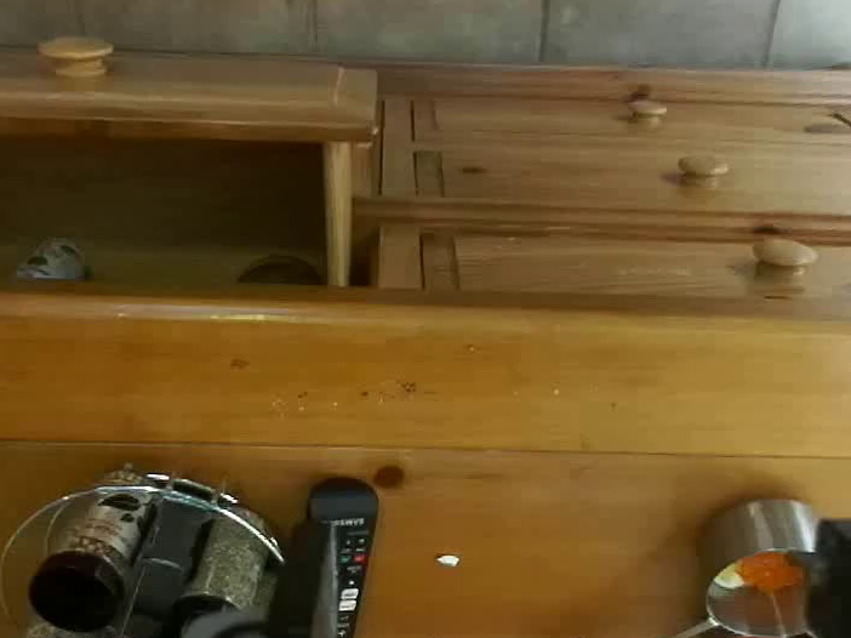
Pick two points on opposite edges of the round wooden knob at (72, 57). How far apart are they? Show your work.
True span ≈ 3.6 cm
Endpoints: (45, 57), (104, 57)
Span in the image = 104 - 45 = 59 px
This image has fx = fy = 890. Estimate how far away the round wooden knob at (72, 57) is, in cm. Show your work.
Depth = focal length × true span / span in the image = 890 × 3.6 / 59 = 54.3 cm
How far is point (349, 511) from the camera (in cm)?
53.1
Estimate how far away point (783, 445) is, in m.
0.53
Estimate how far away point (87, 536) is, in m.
0.46
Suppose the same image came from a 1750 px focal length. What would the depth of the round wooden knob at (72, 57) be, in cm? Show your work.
Depth = focal length × true span / span in the image = 1750 × 3.6 / 59 = 106.8 cm
